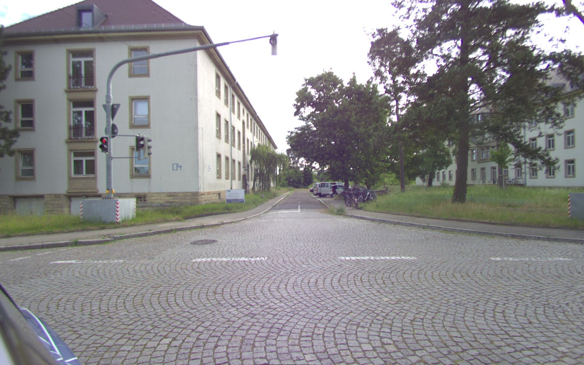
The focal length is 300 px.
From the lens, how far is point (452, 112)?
45.4 feet

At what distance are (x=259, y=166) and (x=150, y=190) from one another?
20011 millimetres

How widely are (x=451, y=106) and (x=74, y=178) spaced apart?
2401 cm

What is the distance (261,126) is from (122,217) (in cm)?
4323

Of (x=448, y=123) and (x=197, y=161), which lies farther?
(x=197, y=161)

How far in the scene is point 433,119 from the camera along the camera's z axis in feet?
42.5

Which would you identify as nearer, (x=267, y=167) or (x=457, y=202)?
(x=457, y=202)

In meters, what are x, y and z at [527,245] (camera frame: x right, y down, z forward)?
(5.64, 1.46, 7.13)

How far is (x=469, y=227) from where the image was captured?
9.94 m

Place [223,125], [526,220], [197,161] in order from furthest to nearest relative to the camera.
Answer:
[223,125] > [197,161] > [526,220]

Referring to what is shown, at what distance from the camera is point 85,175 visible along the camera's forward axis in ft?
71.3

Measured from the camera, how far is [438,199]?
57.1 feet

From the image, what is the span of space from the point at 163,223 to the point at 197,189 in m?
8.96

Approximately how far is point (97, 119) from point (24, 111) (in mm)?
5653

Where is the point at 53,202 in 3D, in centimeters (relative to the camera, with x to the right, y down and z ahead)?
(-1670, 147, 2163)

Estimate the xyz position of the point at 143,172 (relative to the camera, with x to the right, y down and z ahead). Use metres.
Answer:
(-11.60, -0.75, 24.41)

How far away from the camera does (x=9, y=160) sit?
21825 millimetres

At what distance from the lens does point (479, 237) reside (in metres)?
8.38

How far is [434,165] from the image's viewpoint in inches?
2137

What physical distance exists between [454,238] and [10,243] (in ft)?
40.9

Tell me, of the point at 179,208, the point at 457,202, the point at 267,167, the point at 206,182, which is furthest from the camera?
the point at 267,167

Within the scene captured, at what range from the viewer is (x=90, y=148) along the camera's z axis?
21.5m

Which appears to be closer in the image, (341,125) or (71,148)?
(71,148)
